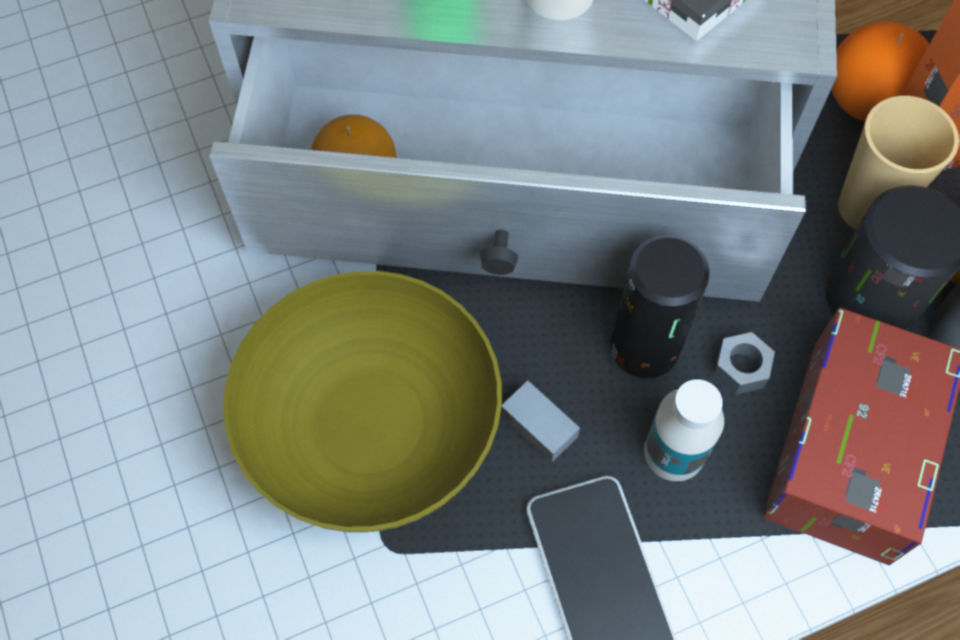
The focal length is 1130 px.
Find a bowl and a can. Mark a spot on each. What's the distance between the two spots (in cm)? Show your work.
Bowl: pixel (362, 401), depth ≈ 84.4 cm
Can: pixel (898, 256), depth ≈ 77.4 cm
Gap in the image plane ≈ 39.0 cm
Depth gap = 84.4 - 77.4 = 7.0 cm
Distance = √(gap in the image plane² + depth gap²) = √(39.0² + 7.0²) = 39.6 cm
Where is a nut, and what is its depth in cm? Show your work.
Position in the image: (751, 350)
Edge pixels: (737, 393), (750, 333)
Span in pixels = √((750 - 737)² + (393 - 333)²) = 61 px
Physical span ≈ 4.7 cm
Distance = focal length × physical span / span in pixels = 1130 × 4.7 / 61 = 87.1 cm
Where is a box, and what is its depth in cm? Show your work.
Position in the image: (867, 438)
Edge pixels: (837, 546), (902, 330)
Span in pixels = √((902 - 837)² + (546 - 330)²) = 226 px
Physical span ≈ 15.9 cm
Distance = focal length × physical span / span in pixels = 1130 × 15.9 / 226 = 79.5 cm
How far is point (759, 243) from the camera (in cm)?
78.8
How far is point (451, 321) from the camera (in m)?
0.830
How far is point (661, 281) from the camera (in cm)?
74.0
